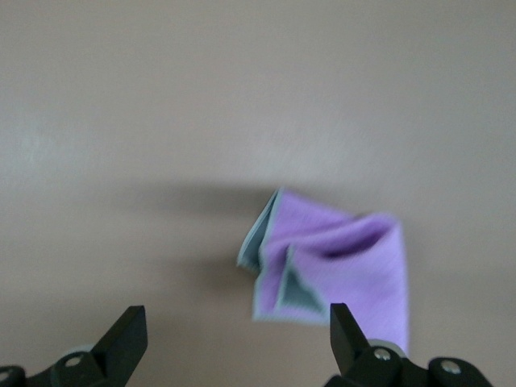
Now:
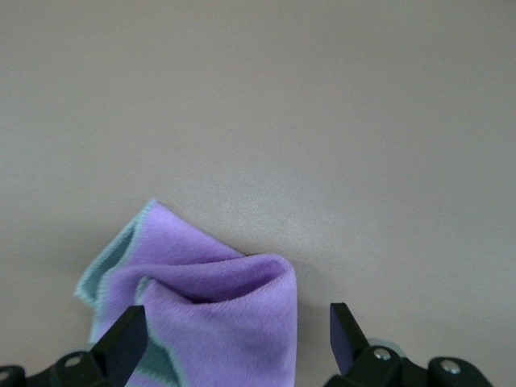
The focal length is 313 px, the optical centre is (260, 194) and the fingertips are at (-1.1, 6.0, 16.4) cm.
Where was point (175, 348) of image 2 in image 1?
[320, 291]
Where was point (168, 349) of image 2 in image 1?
[314, 292]
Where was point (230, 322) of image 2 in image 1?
[358, 269]
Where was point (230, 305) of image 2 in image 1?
[356, 256]
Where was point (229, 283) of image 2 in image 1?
[351, 239]
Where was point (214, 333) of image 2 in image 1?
[346, 277]
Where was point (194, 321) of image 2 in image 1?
[332, 271]
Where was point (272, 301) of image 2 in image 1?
[386, 249]
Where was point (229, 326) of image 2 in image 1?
[357, 271]
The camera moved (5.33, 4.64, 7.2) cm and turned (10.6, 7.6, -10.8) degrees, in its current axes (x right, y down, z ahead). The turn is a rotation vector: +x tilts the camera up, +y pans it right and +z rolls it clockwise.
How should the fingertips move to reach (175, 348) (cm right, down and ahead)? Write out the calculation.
Same point in image 1: (320, 291)
Lens distortion: small
Corrected for the turn = (320, 291) rotated by (-10.6, -7.6, 10.8) degrees = (255, 364)
Parallax in x = 255 − 175 = 80 px
Pixels from centre = 255 − 260 = -5 px
Depth = (focal length × move right − pixels from centre × move ahead) ÷ parallax = (313 × 5.33 − (-5) × 7.2) ÷ 80 = (1668.29 − (-36)) ÷ 80 = 1704.29 ÷ 80 = 21.3 cm
Right of the camera = (x − centre x) × depth ÷ focal length = (175 − 260) × 21.3 ÷ 313 = -5.8 cm
Down from the camera = (y − centre y) × depth ÷ focal length = (348 − 194) × 21.3 ÷ 313 = 10.5 cm
From the fingertips = (right, down, depth) − fingertips = (-5.8, 10.5, 21.3) − (-1.1, 6.0, 16.4) = (-4.7, 4.5, 4.9) cm
Would closing now pinch that exact spot? no
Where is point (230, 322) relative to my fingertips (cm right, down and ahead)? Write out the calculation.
Same point in image 1: (358, 269)
Lens distortion: small
Corrected for the turn = (358, 269) rotated by (-10.6, -7.6, 10.8) degrees = (297, 345)
Parallax in x = 297 − 230 = 67 px
Pixels from centre = 297 − 260 = 37 px
Depth = (focal length × move right − pixels from centre × move ahead) ÷ parallax = (313 × 5.33 − 37 × 7.2) ÷ 67 = (1668.29 − 266.4) ÷ 67 = 1401.89 ÷ 67 = 20.9 cm
Right of the camera = (x − centre x) × depth ÷ focal length = (230 − 260) × 20.9 ÷ 313 = -2.0 cm
Down from the camera = (y − centre y) × depth ÷ focal length = (322 − 194) × 20.9 ÷ 313 = 8.5 cm
From the fingertips = (right, down, depth) − fingertips = (-2.0, 8.5, 20.9) − (-1.1, 6.0, 16.4) = (-0.9, 2.5, 4.5) cm
Would closing now pinch that exact spot? no
